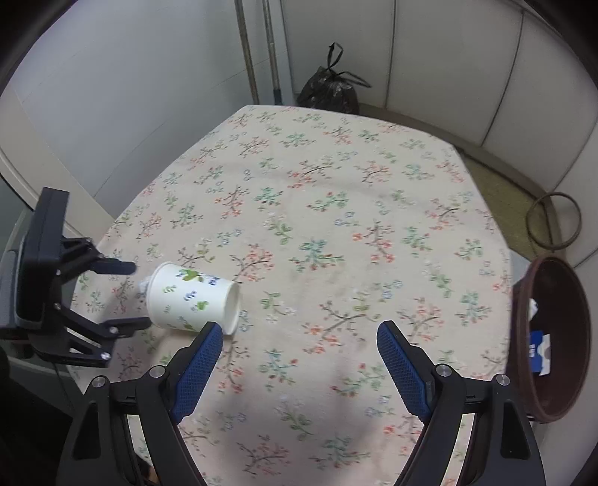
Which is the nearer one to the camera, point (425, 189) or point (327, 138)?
point (425, 189)

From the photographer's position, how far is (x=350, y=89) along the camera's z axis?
573 millimetres

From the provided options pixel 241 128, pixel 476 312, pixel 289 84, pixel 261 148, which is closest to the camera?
pixel 476 312

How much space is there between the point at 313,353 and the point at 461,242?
23.2cm

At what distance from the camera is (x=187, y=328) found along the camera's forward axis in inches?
7.59

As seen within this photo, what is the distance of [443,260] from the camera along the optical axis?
0.239 meters

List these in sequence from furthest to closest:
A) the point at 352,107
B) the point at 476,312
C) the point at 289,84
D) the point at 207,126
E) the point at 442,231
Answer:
the point at 289,84 → the point at 352,107 → the point at 207,126 → the point at 442,231 → the point at 476,312

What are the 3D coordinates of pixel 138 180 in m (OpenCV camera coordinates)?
(-0.380, -0.193, 0.419)

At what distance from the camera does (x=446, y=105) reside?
537 millimetres

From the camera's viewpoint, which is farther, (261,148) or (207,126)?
(207,126)

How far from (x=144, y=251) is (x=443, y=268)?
40.4 centimetres

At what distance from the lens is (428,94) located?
0.544 m

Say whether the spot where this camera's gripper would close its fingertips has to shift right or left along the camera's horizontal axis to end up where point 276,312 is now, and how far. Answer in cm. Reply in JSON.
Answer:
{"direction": "left", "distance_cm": 2.6}

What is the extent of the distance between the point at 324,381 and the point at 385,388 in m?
0.060

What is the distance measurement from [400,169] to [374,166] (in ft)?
0.140

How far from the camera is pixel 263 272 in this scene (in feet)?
0.831

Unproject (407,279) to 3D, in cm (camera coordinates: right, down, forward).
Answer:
(11.8, 1.9, 23.4)

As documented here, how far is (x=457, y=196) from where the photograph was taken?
0.917ft

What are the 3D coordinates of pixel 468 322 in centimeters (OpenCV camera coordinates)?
(19.0, 6.8, 20.3)

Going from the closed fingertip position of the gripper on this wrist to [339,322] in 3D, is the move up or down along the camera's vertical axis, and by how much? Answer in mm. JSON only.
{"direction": "down", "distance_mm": 23}

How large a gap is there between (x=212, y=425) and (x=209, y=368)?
157 millimetres

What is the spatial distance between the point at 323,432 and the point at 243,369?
0.102 metres

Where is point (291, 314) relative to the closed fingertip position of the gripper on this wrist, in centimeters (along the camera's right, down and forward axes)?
(-1.0, 1.6, 10.1)

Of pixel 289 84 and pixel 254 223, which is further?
pixel 289 84

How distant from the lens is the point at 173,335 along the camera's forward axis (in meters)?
0.229

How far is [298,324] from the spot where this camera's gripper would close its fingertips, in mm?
99

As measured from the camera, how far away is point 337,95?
0.578 m
